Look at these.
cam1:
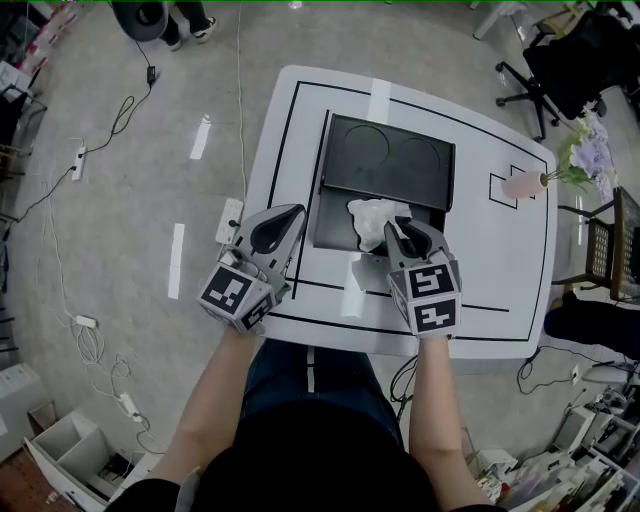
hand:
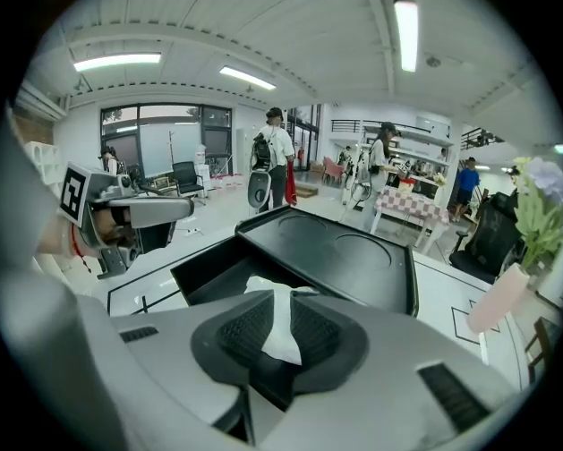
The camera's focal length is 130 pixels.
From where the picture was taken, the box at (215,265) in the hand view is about 18.6 centimeters away.
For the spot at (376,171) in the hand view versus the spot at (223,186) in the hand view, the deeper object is the spot at (223,186) in the hand view.
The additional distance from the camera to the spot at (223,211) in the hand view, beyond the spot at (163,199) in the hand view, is 250.5 centimeters.
